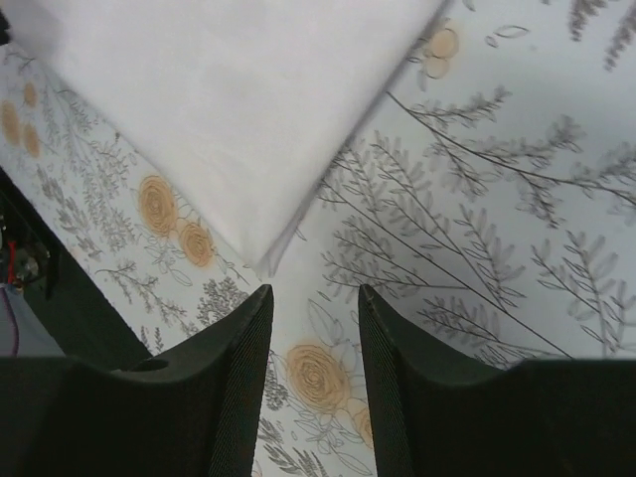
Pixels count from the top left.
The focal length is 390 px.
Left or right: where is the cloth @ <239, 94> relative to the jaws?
left
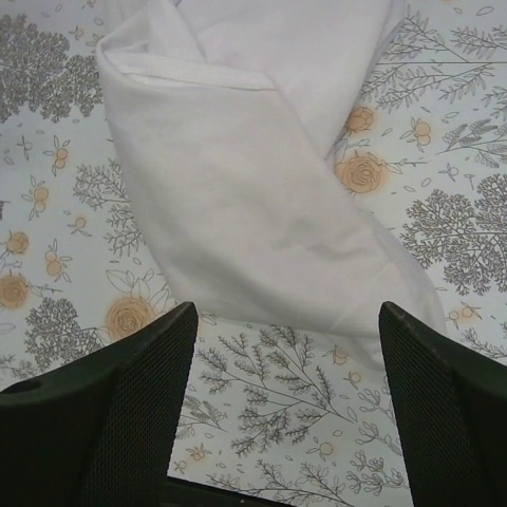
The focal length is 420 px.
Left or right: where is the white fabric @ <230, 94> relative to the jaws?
left
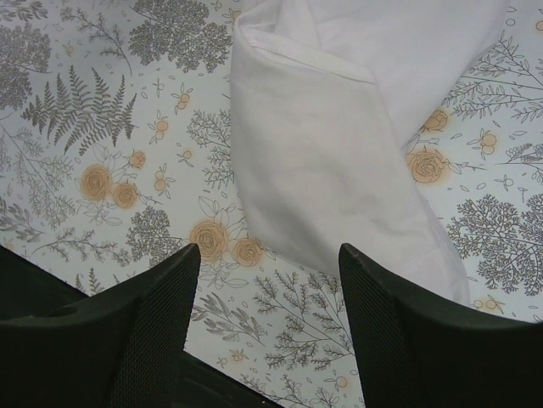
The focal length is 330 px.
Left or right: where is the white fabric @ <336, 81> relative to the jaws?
right
